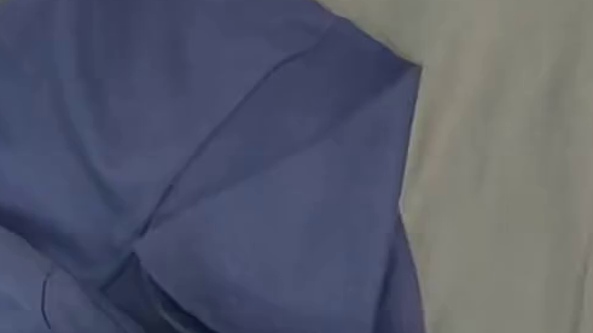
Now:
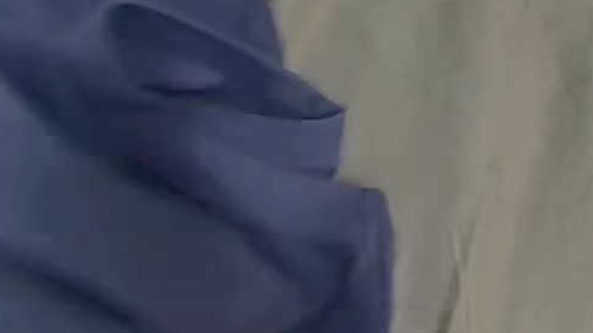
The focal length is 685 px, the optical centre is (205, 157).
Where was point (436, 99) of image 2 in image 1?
[550, 163]
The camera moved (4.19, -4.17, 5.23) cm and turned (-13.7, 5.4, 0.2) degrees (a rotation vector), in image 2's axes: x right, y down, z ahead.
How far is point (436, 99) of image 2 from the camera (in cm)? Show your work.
Match in image 1: (550, 163)
Lens distortion: too large to triangulate
Depth ≈ 20.7 cm
